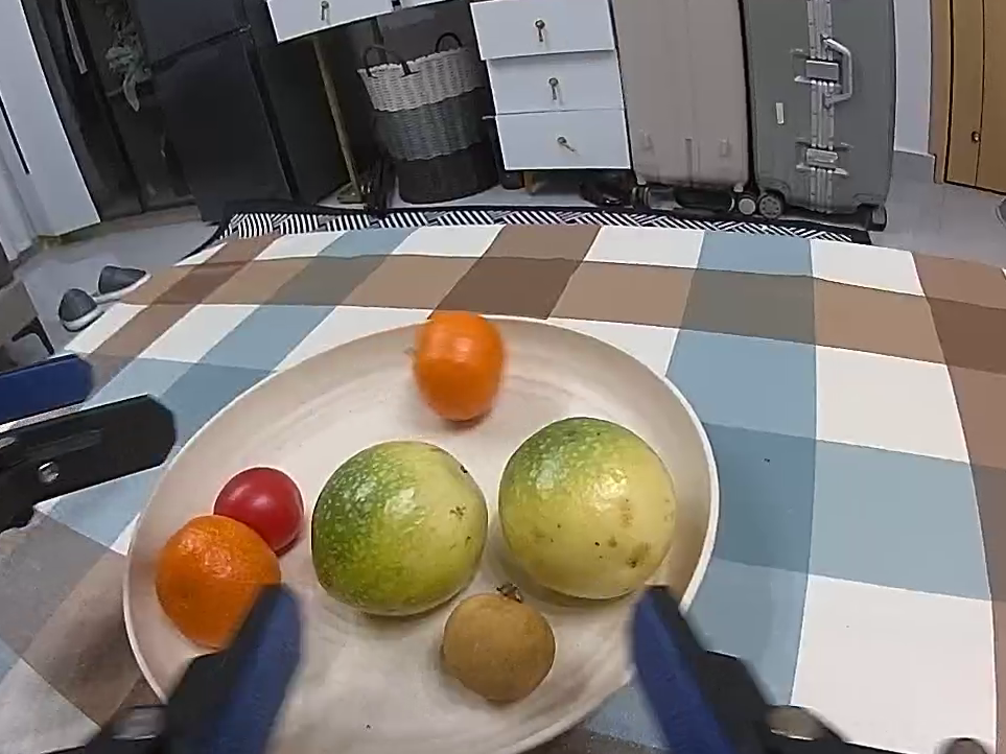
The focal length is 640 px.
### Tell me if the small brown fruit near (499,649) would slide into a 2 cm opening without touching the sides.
No

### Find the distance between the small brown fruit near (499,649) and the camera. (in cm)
Around 16.5 cm.

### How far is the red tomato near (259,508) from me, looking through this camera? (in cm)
22.0 cm or so.

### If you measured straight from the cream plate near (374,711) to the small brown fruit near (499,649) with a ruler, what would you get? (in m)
Best guess: 0.051 m.

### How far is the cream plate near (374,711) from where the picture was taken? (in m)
I'd say 0.185 m.

